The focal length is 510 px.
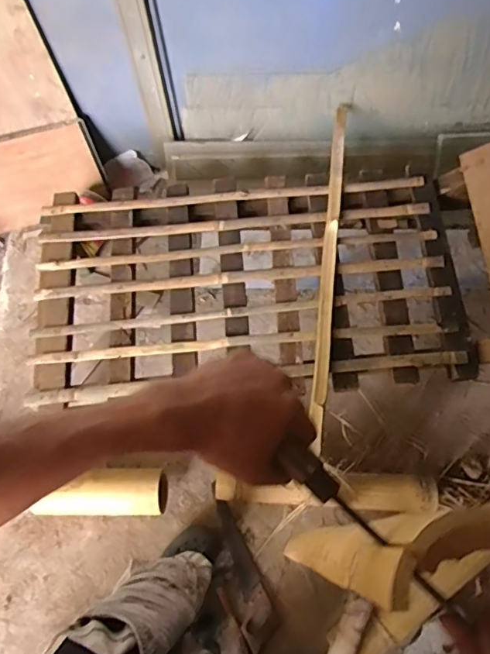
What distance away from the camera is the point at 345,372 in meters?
1.201

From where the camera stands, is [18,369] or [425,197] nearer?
[425,197]

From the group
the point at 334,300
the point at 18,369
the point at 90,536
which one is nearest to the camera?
the point at 334,300

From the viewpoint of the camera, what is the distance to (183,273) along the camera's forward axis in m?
1.382

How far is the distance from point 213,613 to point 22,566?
1.737ft

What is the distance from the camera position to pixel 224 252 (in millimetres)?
1361

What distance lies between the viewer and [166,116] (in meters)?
1.637

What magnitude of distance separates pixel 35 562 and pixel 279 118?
1.452m

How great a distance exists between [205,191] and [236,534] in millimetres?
960

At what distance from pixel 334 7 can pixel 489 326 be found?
3.269 ft

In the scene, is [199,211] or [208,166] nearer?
[199,211]

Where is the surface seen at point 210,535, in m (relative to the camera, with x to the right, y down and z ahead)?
(-0.092, 0.573, 1.383)

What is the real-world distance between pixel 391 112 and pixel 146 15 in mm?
742

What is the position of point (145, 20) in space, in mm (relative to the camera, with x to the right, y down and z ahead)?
(-259, -802, 1363)

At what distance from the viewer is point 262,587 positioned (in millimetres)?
1313

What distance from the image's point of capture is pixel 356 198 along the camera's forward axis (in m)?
1.413

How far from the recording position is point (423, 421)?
146.6 cm

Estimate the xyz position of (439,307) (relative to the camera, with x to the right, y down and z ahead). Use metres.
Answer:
(0.494, -0.049, 1.270)

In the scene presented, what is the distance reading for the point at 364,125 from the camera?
1573 mm

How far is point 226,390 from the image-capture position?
36.7 cm

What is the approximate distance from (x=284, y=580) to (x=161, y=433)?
1.143 m

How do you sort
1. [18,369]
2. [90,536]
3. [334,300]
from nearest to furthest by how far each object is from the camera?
1. [334,300]
2. [90,536]
3. [18,369]

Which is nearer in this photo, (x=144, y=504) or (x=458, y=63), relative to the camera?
(x=144, y=504)
